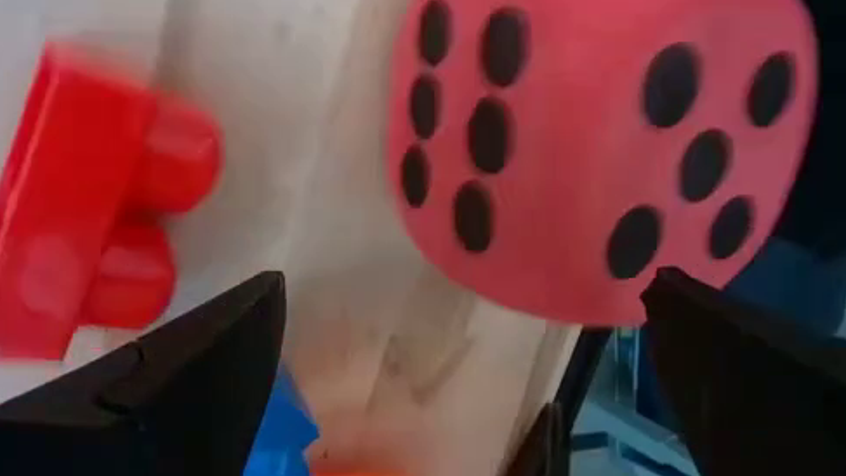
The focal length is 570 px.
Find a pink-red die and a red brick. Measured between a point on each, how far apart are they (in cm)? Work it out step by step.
Pink-red die: pixel (598, 136), depth ≈ 10.5 cm
Red brick: pixel (79, 205), depth ≈ 11.1 cm
Offset across the image ≈ 10.2 cm
Depth offset = 11.1 − 10.5 = 0.6 cm
Total distance = √(offset across the image² + depth offset²) = √(10.2² + 0.6²) = 10.2 cm
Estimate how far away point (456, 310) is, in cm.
20.8
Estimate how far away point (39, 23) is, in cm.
12.3
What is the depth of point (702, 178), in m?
0.119
